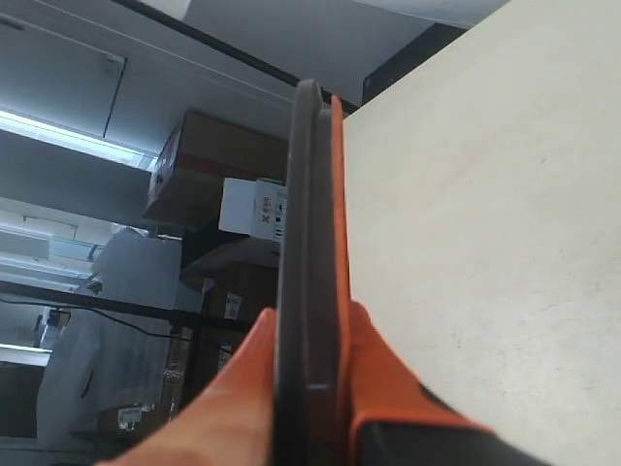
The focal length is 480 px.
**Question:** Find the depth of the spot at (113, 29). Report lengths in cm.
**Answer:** The camera is 159.4 cm from the spot at (113, 29).

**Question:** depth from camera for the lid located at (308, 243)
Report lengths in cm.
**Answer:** I'd estimate 9.1 cm.

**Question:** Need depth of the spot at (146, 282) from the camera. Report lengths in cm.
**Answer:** 192.1 cm from the camera.

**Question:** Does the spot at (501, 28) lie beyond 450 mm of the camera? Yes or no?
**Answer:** yes

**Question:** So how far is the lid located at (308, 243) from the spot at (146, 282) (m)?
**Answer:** My estimate is 1.963 m.

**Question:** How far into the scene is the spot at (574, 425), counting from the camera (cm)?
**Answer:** It's roughly 38.0 cm from the lens.

